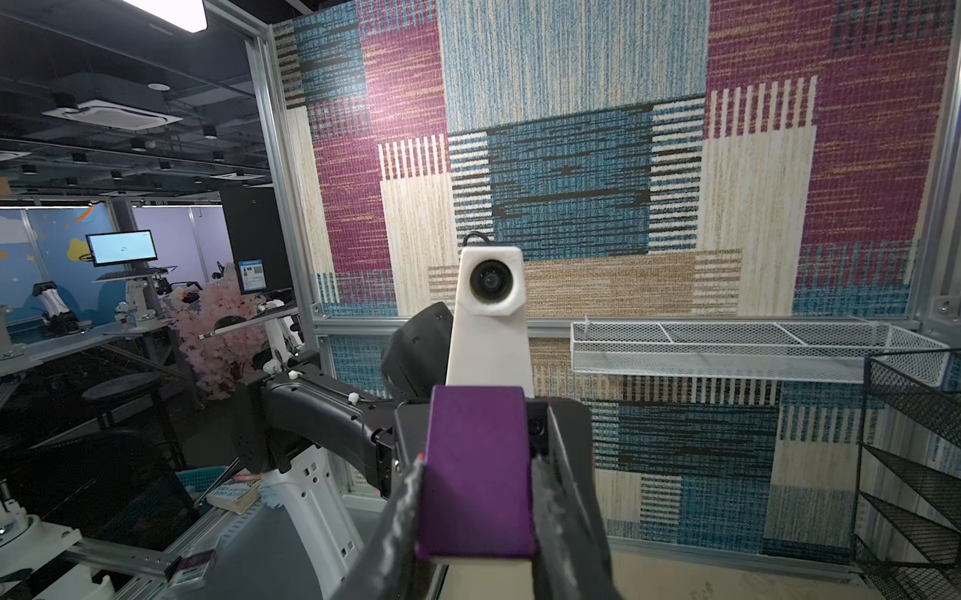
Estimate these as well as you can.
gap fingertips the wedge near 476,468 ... 0.6 cm.
